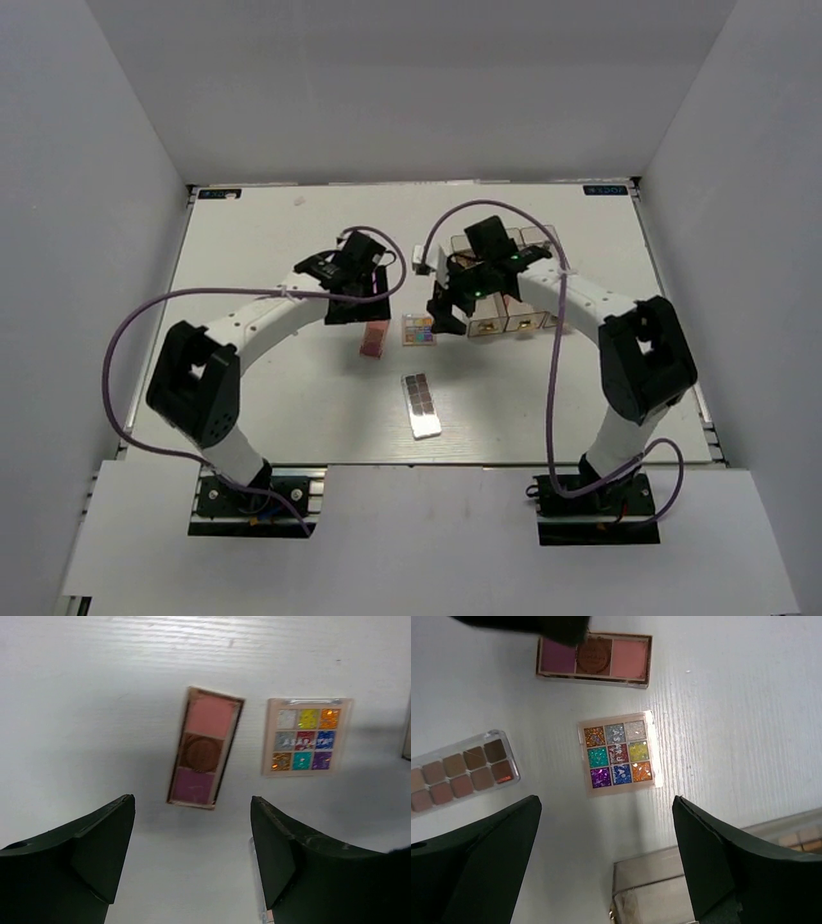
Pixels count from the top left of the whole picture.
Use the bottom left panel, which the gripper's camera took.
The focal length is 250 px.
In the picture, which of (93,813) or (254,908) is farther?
(254,908)

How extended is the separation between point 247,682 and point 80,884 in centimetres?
18.1

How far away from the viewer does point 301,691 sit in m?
0.21

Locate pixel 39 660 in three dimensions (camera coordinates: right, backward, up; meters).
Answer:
(-0.119, -0.185, 0.083)

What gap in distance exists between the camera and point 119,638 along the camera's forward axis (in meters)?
0.18

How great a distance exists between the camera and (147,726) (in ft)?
0.69

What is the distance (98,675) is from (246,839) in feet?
0.68

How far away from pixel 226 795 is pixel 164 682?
11.6 centimetres

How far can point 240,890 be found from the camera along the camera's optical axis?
291 millimetres

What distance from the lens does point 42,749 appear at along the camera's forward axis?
0.21 m

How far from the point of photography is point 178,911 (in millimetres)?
296

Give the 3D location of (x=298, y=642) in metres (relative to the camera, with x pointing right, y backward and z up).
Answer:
(0.077, -0.196, 0.101)

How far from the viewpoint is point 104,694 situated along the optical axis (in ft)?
0.65

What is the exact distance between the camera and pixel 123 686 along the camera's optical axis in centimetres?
19.7

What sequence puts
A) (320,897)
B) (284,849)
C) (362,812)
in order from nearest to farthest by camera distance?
(320,897)
(284,849)
(362,812)

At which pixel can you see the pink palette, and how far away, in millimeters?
(205,747), 215 millimeters

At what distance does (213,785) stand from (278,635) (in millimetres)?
132

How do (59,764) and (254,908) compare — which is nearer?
(59,764)
